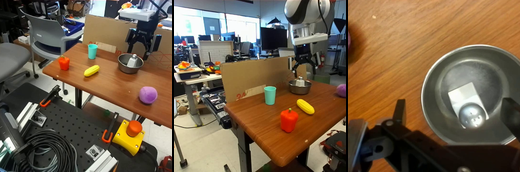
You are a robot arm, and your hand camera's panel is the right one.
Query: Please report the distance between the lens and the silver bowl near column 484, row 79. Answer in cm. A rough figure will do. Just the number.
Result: 23
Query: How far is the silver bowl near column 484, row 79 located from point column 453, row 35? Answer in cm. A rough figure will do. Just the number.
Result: 7
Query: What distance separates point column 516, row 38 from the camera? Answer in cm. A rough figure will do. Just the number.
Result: 22
